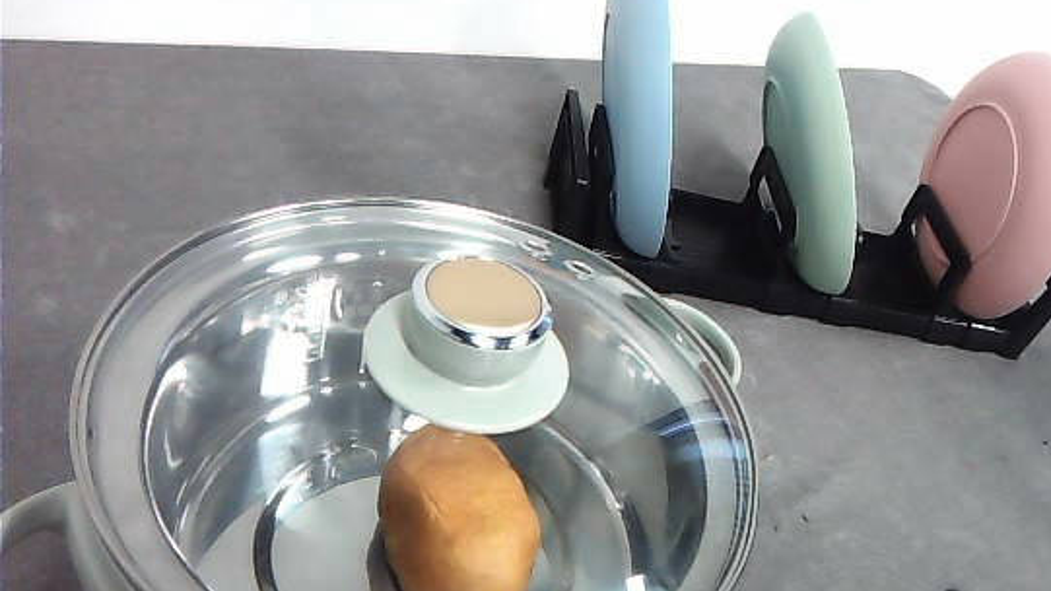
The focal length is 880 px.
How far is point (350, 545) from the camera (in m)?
0.403
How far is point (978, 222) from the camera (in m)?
0.682
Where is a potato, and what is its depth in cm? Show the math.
Location: (459, 523)
Opposite edges: (389, 559), (527, 497)
Apparent size = sqrt((527 - 389)**2 + (559 - 497)**2) = 151 px
Actual size ~ 6.1 cm
Depth = focal length * actual size / apparent size = 880 * 6.1 / 151 = 35.5 cm
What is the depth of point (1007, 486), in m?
0.633
